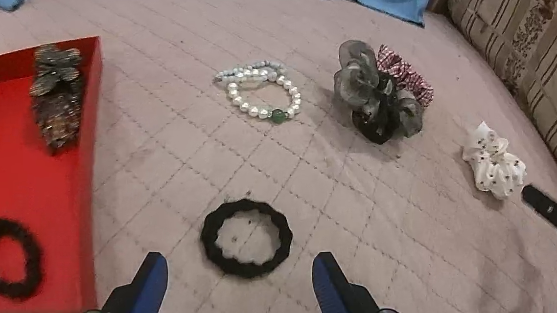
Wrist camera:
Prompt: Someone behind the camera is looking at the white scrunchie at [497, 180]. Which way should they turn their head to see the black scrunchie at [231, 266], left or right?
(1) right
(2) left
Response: 2

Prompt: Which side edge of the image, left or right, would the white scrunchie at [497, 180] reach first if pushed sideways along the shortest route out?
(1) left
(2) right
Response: 2

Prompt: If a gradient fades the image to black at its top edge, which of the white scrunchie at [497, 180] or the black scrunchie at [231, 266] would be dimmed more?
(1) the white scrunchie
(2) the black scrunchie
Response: 1

